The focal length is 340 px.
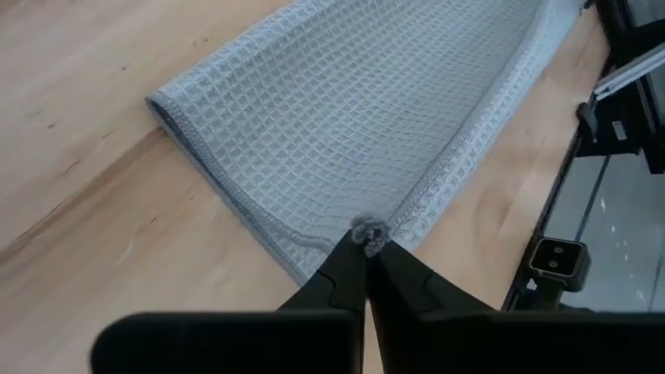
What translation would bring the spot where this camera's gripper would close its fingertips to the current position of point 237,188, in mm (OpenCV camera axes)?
(-64, -20, 77)

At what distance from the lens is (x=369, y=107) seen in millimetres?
236

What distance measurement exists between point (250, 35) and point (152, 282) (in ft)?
0.463

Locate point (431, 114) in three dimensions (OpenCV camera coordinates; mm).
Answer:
(72, -57, 251)

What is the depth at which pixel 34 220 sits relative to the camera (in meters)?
0.142

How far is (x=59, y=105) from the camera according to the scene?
14.8cm

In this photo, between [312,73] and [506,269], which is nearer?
[312,73]

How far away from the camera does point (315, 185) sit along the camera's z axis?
0.688 feet

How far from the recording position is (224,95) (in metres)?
0.177

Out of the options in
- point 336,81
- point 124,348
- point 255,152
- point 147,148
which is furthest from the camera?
point 336,81

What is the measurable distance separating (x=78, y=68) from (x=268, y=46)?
0.302ft

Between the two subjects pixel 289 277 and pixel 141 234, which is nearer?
pixel 141 234

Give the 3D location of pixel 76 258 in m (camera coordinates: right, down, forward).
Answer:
(-0.117, 0.030, 0.150)

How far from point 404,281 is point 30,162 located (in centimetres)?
16.4

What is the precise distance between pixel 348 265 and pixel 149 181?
132 mm

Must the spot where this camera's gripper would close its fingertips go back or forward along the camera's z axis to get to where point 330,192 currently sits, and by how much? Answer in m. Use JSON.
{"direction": "forward", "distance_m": 0.104}

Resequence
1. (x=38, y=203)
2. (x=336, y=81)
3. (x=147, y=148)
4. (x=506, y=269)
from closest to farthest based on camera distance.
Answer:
(x=38, y=203), (x=147, y=148), (x=336, y=81), (x=506, y=269)

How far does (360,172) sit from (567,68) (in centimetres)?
40.0

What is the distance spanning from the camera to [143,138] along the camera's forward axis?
16.6 centimetres

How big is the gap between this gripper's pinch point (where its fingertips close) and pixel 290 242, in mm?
100

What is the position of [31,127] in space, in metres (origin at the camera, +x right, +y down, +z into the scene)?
(-0.130, -0.027, 0.143)

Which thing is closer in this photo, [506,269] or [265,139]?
[265,139]

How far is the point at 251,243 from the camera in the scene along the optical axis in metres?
0.196

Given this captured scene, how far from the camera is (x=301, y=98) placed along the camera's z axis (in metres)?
0.210

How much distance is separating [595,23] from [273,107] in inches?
22.31

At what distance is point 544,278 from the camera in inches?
13.24

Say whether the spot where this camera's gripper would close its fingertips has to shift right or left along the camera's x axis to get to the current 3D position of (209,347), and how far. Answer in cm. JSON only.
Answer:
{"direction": "left", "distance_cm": 2.3}
